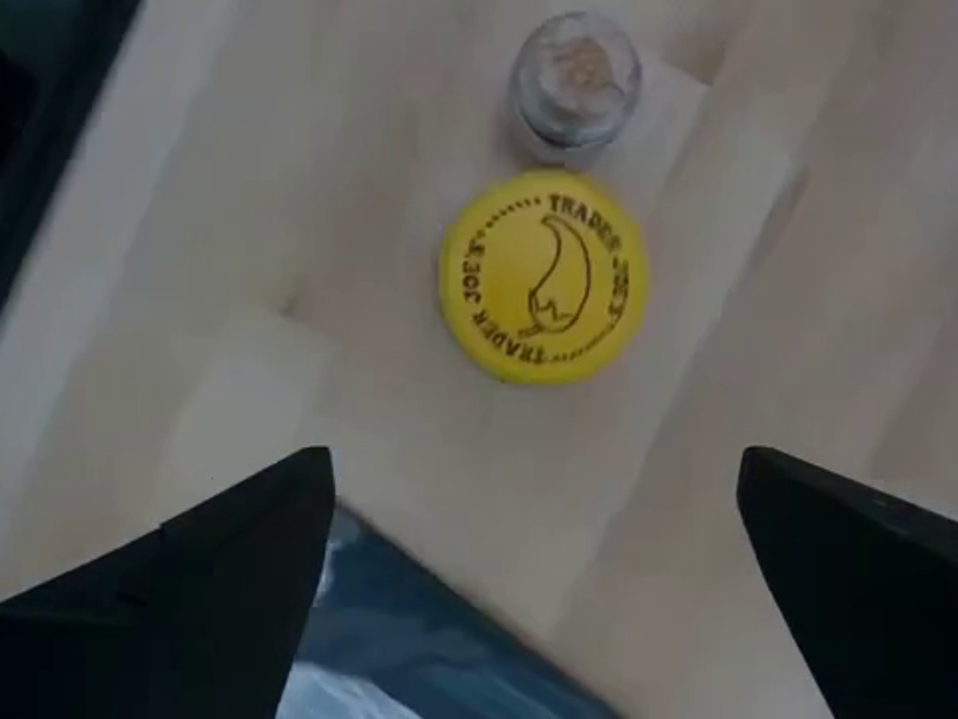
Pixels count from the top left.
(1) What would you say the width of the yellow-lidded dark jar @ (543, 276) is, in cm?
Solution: Roughly 4.8 cm.
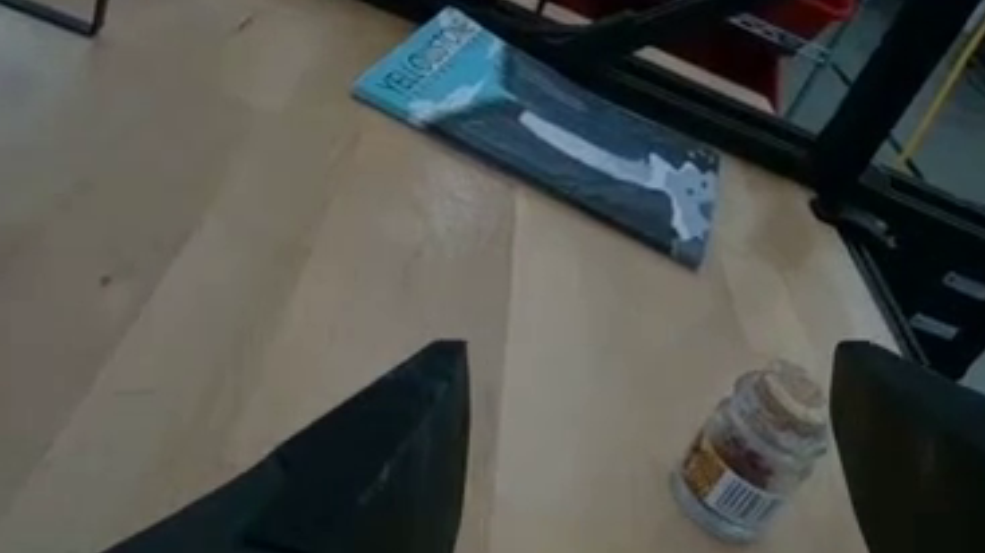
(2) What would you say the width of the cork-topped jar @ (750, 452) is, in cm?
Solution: Roughly 4.0 cm.
